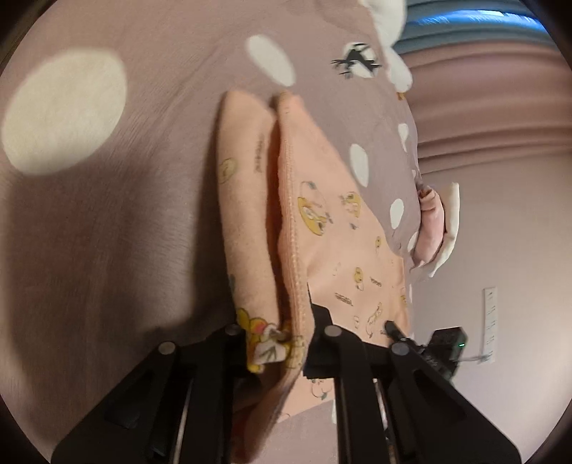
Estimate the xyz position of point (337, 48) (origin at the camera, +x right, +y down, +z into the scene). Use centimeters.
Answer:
(7.1, -25.8, 21.9)

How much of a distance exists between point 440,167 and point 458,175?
5.74 inches

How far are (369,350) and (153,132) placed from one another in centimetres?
12.8

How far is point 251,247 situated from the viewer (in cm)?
8.9

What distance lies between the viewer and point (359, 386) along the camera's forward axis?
0.05m

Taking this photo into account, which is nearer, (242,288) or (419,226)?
(242,288)

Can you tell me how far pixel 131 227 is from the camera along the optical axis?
0.07m

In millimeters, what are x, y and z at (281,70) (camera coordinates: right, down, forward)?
(-5, -156, 168)

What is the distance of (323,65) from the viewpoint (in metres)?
0.22

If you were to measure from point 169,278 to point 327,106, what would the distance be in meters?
0.25

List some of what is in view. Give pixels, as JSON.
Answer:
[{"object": "peach garment", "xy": [343, 228]}]

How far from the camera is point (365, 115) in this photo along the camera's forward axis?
28.8 cm

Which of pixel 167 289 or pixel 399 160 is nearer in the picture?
pixel 167 289

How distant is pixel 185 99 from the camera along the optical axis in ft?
0.30

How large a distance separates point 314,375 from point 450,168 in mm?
1696

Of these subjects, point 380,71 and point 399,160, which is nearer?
point 380,71

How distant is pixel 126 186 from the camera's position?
0.223ft

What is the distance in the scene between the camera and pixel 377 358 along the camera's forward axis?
6.6 centimetres
